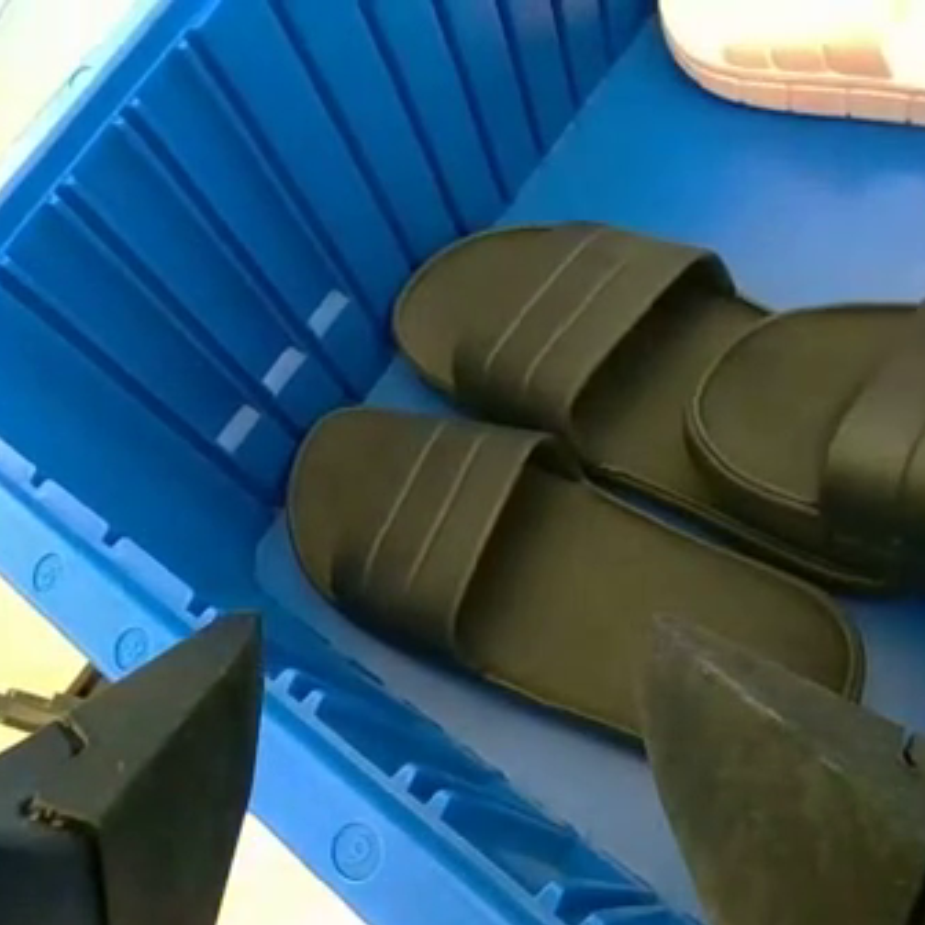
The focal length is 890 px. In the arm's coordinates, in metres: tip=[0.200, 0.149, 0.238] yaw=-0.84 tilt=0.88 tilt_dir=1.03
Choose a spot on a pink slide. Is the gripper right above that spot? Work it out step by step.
Pink slide: at (813, 56)
Spot straight below the gripper: (621, 857)
Error right in the picture ≈ 0.126 m
Error up in the picture ≈ 0.305 m
Picture right, in the arm's axes = (cos(yaw), sin(yaw)) = (cos(-0.84), sin(-0.84)) = (0.667, -0.745)
Picture up, in the arm's axes = (-sin(yaw), cos(yaw)) = (0.745, 0.667)
Move = error right × picture right + error up × picture up = 0.126 × (0.667, -0.745) + 0.305 × (0.745, 0.667) = (0.311, 0.110) m
Target = tip + move = (0.200, 0.149) + (0.311, 0.110) = (0.511, 0.259) m
Length of the move = √(0.311² + 0.110²) = 0.330 m
Lined up (within 0.02 m)? 0.330 ≥ 0.02, so no
